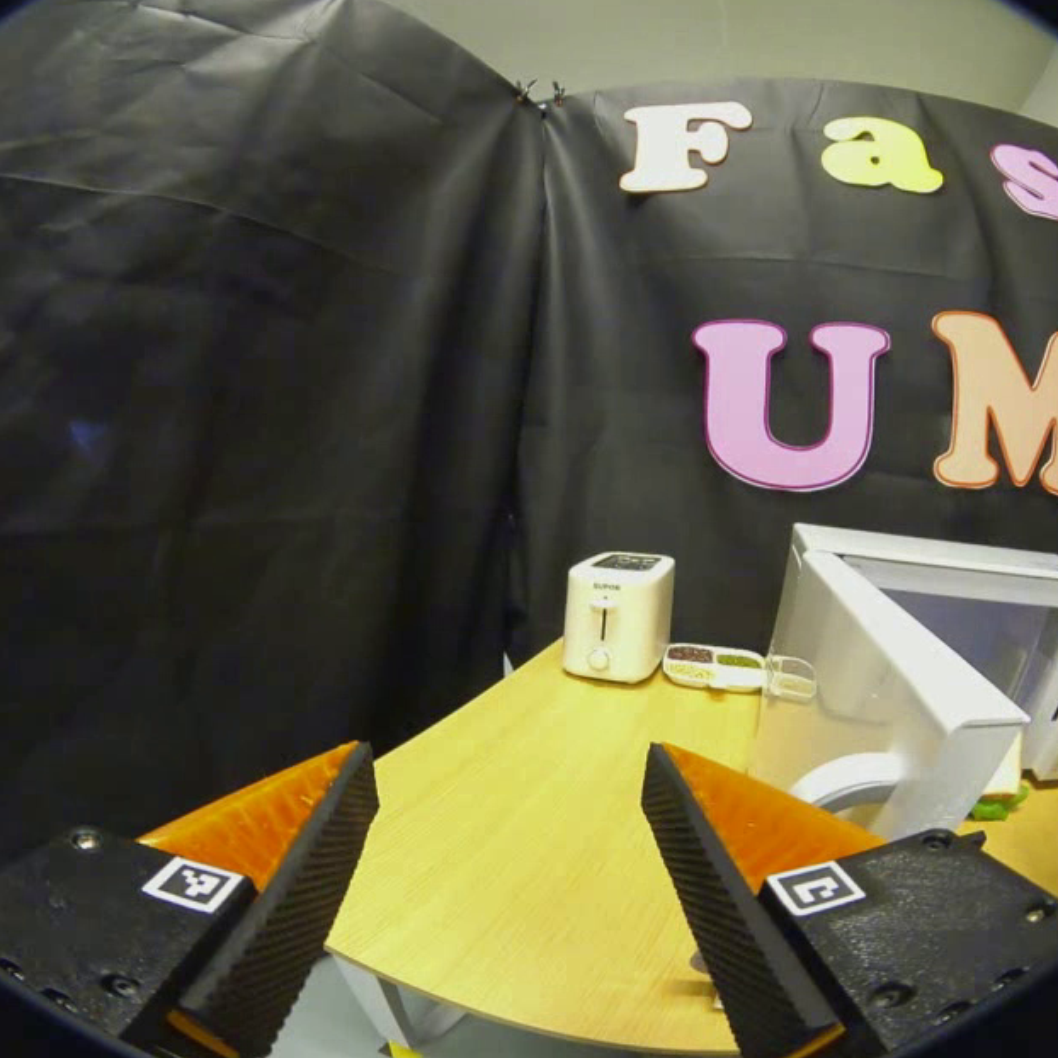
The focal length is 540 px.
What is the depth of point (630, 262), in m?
0.86
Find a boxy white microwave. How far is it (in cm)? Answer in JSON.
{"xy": [939, 659], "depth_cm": 15.0}
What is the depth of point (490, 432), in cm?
87.2
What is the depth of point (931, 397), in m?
0.60
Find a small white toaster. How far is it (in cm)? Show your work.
Position in the image: (614, 582)
Endpoints: (565, 612), (668, 621)
Apparent size = sqrt((668 - 565)**2 + (621 - 612)**2) = 103 px
True size ~ 13.4 cm
Depth = focal length * true size / apparent size = 540 * 13.4 / 103 = 70.3 cm
